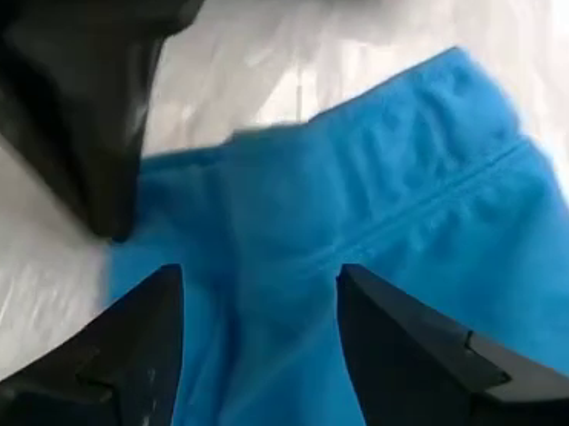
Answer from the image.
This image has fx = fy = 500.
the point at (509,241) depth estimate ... 13.4 cm
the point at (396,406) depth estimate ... 8.2 cm
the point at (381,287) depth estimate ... 9.6 cm
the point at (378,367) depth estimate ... 8.7 cm
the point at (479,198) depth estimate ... 13.5 cm
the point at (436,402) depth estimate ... 7.0 cm
